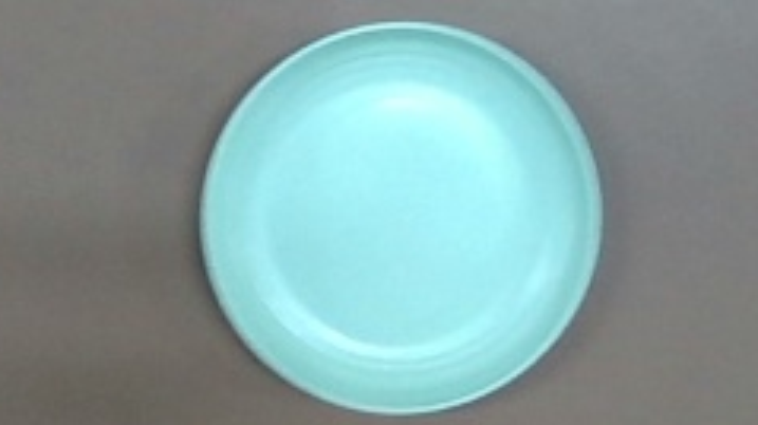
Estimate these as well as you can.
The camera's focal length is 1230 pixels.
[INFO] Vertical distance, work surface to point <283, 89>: 0.02 m
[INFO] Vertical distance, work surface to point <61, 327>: 0.00 m
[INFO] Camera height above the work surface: 0.63 m
